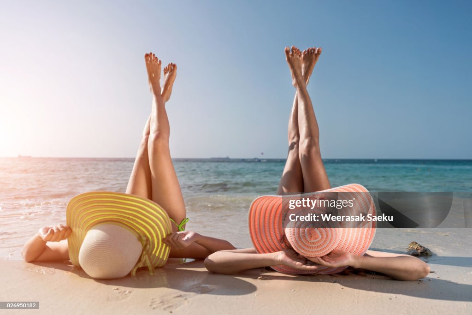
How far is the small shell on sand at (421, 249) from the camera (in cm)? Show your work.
Edge pixels: (408, 244), (431, 256)
True span ≈ 24.5 cm
Span in the image = √((431 − 408)² + (256 − 244)²) = 26 px
Focal length ≈ 340 px
Distance from the camera = focal length × true span / span in the image = 340 × 24.5 / 26 = 320.4 cm
